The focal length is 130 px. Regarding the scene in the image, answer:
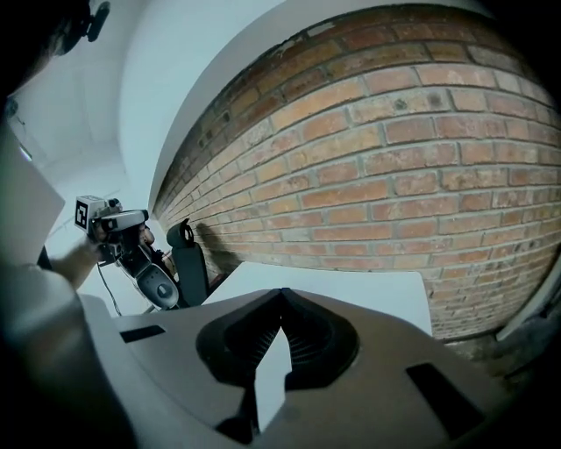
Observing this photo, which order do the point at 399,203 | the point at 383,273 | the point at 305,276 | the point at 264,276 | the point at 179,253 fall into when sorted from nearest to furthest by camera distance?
the point at 399,203 < the point at 383,273 < the point at 305,276 < the point at 264,276 < the point at 179,253

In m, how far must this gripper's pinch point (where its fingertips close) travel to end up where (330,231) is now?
0.329

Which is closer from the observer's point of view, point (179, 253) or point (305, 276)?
point (305, 276)

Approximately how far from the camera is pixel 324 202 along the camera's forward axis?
356 mm

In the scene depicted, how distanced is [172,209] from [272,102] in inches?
51.25

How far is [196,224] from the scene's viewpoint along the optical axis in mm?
886

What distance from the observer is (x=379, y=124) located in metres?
0.202

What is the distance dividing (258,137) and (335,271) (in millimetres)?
518

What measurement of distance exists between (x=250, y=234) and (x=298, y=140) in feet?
1.430

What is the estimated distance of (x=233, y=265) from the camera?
34.98 inches

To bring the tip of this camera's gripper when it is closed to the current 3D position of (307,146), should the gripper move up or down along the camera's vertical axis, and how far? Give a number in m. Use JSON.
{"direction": "up", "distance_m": 0.253}

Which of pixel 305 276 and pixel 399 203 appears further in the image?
pixel 305 276

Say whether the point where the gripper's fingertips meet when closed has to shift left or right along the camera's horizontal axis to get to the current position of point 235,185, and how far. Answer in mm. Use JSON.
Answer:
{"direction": "left", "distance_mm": 171}

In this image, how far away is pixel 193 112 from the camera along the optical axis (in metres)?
0.307

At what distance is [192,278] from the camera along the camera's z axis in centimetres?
73.4

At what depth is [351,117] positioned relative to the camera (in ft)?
0.732

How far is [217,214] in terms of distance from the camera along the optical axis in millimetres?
664

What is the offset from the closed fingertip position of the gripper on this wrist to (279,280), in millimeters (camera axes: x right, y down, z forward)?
(0, 175, 419)

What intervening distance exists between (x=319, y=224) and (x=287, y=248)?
185 millimetres

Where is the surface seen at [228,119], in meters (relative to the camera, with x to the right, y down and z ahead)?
(-0.176, -0.353, 0.359)

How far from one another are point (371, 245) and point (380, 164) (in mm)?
225

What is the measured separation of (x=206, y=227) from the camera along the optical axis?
32.06 inches

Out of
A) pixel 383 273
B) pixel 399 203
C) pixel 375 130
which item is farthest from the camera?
pixel 383 273

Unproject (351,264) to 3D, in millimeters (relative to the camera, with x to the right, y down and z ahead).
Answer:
(238, 134, 411)

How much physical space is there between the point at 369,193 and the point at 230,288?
66.3 cm

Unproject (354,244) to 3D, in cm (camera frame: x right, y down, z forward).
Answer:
(22.4, 5.8, 37.2)

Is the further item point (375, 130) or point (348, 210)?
point (348, 210)
